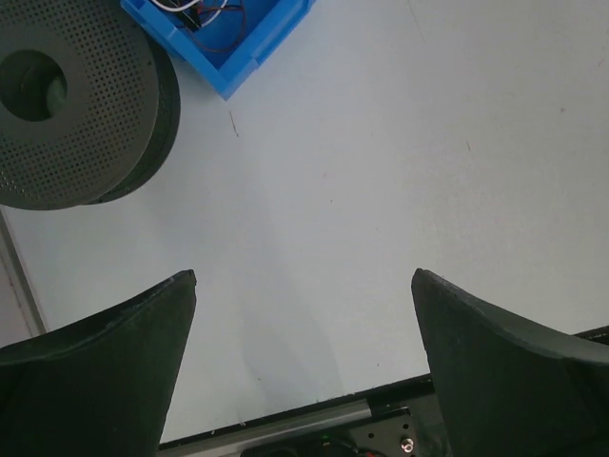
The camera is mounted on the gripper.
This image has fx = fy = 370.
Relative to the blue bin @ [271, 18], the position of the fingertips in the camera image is lower.
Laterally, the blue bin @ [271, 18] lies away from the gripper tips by 0.03 meters left.
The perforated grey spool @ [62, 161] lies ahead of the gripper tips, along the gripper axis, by 0.15 meters.
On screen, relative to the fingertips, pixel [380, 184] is higher.
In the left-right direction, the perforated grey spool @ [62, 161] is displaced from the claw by 0.20 meters left.
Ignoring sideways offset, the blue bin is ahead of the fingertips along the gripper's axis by 0.25 meters.
